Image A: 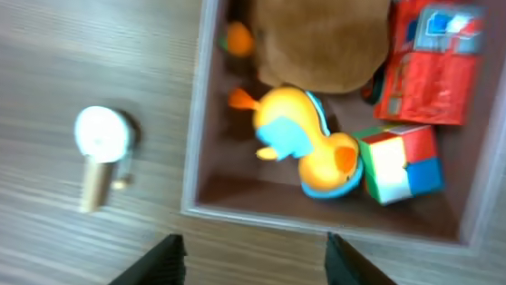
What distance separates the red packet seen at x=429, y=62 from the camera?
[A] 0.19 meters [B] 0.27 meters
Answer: [A] 0.19 meters
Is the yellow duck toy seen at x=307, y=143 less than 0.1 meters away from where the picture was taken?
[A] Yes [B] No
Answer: [B] No
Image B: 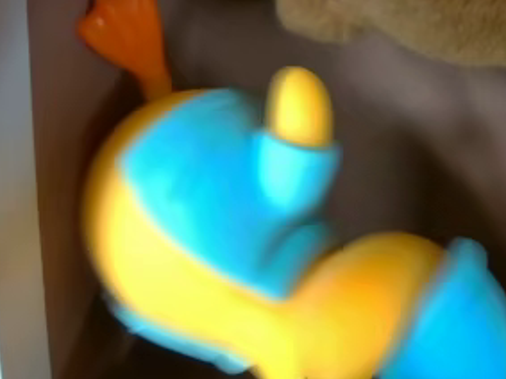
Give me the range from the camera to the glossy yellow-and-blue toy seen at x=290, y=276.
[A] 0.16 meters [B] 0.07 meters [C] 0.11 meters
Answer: [C] 0.11 meters
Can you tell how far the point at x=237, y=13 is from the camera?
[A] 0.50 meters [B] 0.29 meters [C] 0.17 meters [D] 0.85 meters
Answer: [C] 0.17 meters
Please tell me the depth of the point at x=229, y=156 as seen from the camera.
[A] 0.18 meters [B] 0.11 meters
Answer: [B] 0.11 meters
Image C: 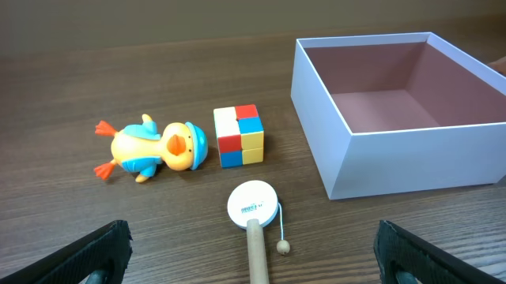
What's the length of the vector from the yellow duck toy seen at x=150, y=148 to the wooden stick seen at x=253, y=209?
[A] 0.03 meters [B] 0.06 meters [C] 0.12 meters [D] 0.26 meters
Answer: [C] 0.12 meters
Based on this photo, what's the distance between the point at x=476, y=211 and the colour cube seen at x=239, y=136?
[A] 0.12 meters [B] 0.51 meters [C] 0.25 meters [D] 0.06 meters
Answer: [C] 0.25 meters
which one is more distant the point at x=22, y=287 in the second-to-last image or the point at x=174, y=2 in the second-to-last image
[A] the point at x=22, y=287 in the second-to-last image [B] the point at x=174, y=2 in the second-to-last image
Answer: [B] the point at x=174, y=2 in the second-to-last image
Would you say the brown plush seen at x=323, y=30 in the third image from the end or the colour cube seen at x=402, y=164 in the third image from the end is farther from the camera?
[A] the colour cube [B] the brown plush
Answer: [A] the colour cube
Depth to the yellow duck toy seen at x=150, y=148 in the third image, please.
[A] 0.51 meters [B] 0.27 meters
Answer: [B] 0.27 meters
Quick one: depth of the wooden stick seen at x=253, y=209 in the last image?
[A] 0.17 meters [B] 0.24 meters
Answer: [B] 0.24 meters
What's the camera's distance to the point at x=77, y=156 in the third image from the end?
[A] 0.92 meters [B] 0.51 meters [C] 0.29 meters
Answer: [C] 0.29 meters
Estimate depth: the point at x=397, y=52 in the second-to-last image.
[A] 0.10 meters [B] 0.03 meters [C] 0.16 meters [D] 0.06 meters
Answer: [C] 0.16 meters
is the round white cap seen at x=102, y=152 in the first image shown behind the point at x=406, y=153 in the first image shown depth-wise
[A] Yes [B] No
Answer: [A] Yes
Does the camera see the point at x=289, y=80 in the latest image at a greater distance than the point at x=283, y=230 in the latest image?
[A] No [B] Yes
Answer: [B] Yes
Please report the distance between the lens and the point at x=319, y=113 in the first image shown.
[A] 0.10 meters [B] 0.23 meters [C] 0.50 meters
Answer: [B] 0.23 meters
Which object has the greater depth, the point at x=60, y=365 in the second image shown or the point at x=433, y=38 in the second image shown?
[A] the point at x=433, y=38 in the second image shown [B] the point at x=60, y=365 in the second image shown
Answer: [B] the point at x=60, y=365 in the second image shown
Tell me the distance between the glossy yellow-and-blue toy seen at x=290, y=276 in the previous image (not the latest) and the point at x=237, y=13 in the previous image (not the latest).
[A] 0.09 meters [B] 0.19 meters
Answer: [A] 0.09 meters
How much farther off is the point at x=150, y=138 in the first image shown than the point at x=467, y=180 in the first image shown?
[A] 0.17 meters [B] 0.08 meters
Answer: [B] 0.08 meters
